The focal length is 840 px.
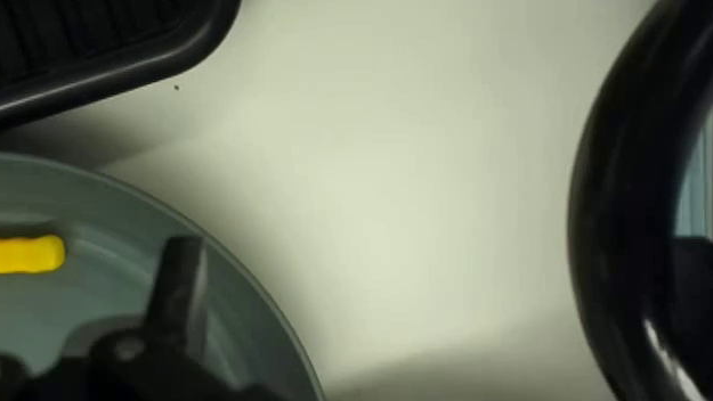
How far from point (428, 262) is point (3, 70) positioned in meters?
0.178

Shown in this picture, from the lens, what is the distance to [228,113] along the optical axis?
314 mm

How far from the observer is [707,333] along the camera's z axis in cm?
14.9

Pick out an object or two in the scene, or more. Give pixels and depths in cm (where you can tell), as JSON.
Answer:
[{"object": "curved black handle", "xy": [623, 201]}, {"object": "grey plate", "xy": [124, 201], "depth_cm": 28.6}]

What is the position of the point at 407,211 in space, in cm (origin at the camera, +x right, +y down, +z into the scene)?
(1.9, 0.4, 32.8)

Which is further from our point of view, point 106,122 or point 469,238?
point 469,238

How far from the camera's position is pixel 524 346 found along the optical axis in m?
0.344

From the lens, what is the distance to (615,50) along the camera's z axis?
12.66 inches

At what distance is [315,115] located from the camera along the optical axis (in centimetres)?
31.7

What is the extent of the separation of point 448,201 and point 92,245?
138 mm

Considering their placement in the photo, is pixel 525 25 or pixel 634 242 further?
pixel 525 25

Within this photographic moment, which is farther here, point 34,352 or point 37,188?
point 34,352

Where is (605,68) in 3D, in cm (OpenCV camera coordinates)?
(9.2, -5.0, 32.3)

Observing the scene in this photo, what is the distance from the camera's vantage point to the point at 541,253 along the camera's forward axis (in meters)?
0.336

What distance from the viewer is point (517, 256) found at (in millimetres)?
336

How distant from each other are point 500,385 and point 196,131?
0.158 m

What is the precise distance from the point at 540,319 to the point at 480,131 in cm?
7.9

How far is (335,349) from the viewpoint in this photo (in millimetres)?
338
